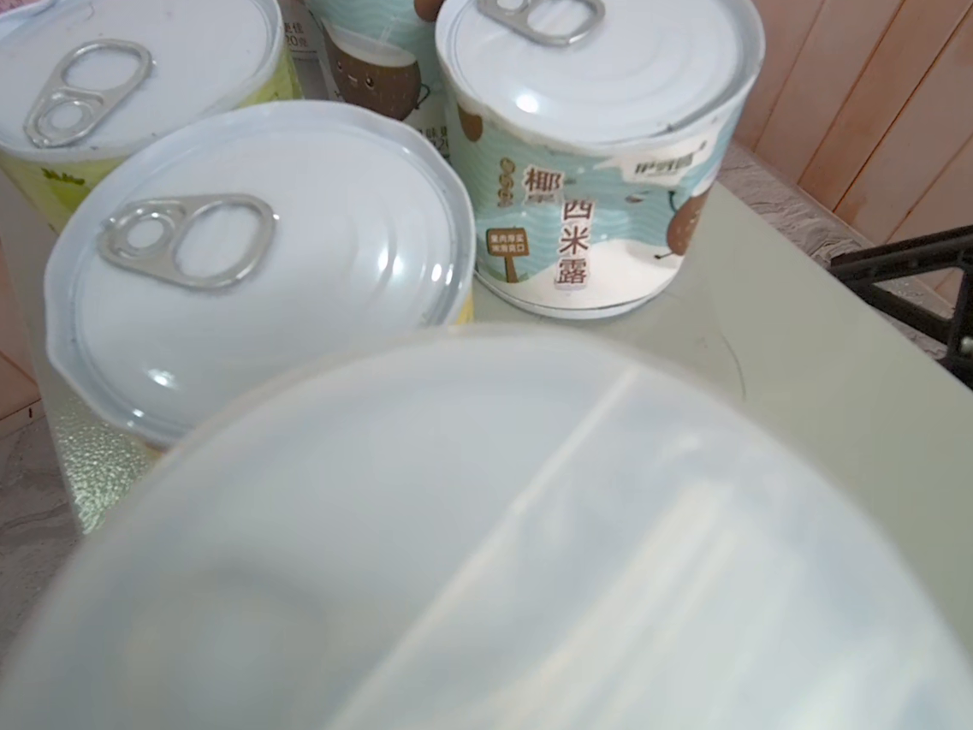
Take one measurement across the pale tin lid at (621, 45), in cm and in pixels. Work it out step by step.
Real size ≈ 7.5 cm
Opposite edges: (438, 45), (762, 45)
Size in the image = 762 - 438 = 324 px
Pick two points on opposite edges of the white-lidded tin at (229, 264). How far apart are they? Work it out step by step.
Real size ≈ 7.4 cm
Opposite edges: (47, 342), (451, 170)
Size in the image = √((451 - 47)² + (342 - 170)²) = 439 px
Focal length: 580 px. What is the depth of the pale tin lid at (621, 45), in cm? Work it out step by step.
Depth = focal length × real size / size in the image = 580 × 7.5 / 324 = 13.4 cm
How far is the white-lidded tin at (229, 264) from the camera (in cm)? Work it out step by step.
Depth = focal length × real size / size in the image = 580 × 7.4 / 439 = 9.8 cm
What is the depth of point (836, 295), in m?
0.17
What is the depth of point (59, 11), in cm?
14.8
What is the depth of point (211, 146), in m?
0.12
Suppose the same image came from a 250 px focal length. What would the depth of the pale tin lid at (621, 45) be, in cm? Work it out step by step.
Depth = focal length × real size / size in the image = 250 × 7.5 / 324 = 5.8 cm
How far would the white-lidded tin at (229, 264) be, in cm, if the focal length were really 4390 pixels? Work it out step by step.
Depth = focal length × real size / size in the image = 4390 × 7.4 / 439 = 74.0 cm
